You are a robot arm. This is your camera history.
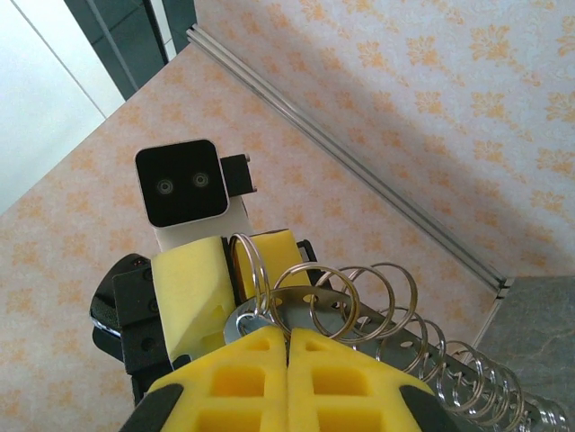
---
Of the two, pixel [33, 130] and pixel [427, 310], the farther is pixel [33, 130].
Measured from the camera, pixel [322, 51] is 628mm away.
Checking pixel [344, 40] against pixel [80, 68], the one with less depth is pixel [344, 40].
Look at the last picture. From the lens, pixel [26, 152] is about 2170mm away.
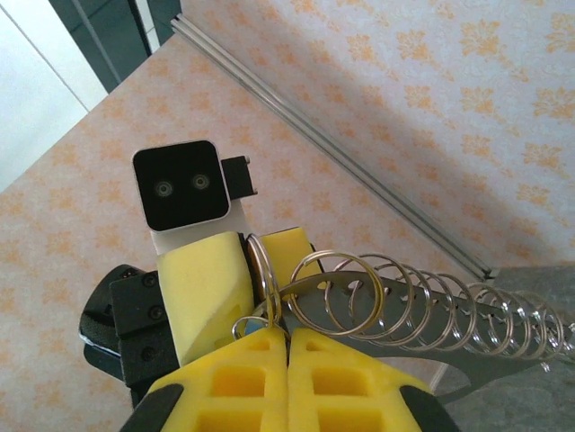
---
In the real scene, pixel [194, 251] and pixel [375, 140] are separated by 686mm, point to point.
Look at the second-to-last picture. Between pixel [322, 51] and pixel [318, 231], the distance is 376mm.
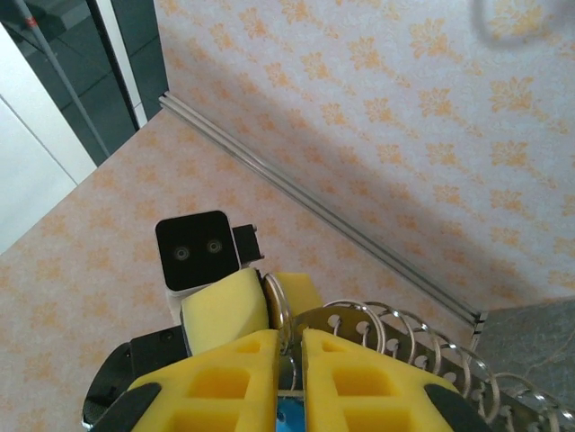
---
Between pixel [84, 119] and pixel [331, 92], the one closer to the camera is pixel [331, 92].
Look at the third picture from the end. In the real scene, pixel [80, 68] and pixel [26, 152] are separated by 629mm, point to point.
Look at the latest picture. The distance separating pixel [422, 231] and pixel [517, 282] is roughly 199mm.
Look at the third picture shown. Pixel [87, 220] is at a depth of 768mm.
